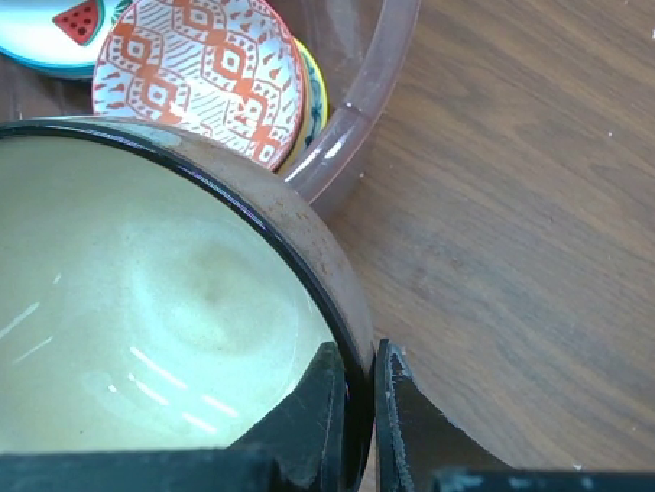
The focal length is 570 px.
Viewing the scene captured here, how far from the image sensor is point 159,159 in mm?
113

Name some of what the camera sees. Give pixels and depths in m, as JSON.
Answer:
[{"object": "brown bowl", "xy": [110, 307], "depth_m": 0.173}, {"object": "bench", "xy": [587, 148], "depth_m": 0.363}, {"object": "plastic bin", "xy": [392, 18], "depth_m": 0.227}]

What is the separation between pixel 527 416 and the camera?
34.1 centimetres

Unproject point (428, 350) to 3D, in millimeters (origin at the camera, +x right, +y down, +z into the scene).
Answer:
(65, 67, 358)

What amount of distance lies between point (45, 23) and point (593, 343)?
1.339ft

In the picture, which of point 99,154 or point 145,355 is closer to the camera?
point 99,154

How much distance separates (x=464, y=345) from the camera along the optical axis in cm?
35.5

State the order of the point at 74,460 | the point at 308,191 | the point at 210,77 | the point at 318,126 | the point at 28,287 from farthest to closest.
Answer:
1. the point at 210,77
2. the point at 318,126
3. the point at 308,191
4. the point at 28,287
5. the point at 74,460

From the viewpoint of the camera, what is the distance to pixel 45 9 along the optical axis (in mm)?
392

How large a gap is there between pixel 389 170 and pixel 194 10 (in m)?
0.149

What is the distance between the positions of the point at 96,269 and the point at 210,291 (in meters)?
0.033

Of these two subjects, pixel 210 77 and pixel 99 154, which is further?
pixel 210 77

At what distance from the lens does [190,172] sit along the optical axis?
0.111 m

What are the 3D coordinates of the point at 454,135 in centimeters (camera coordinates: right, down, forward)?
(8.5, -7.3, 37.9)

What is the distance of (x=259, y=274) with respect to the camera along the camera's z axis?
164 millimetres

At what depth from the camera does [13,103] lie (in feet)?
1.431

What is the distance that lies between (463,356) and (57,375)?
24.9 cm

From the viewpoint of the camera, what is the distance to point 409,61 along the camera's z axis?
39.2 centimetres
